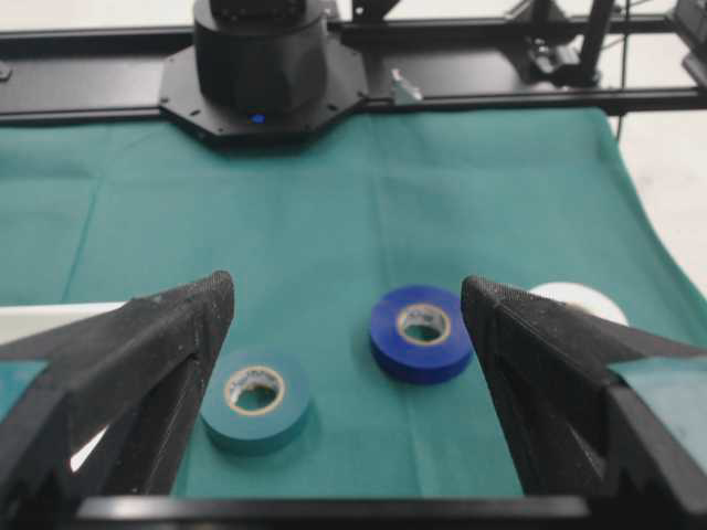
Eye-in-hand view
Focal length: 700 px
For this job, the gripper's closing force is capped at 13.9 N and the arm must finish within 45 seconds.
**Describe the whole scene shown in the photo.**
A gripper with two dark fingers reaches over a work surface covered with a green cloth. Rolls of tape lie on the cloth, including a dark blue one and a teal one, and a white round object is partly hidden behind the right finger. At the back, a black metal frame holds a dark cylindrical base on a flat plate.

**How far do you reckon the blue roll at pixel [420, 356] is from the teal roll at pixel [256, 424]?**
11.8 centimeters

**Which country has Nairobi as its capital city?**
Nairobi is the capital city of Kenya.

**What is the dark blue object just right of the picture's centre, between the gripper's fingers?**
A roll of tape

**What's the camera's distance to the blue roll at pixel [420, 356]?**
47.2 centimeters

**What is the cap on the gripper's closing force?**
The gripper's closing force is capped at 13.9 N.

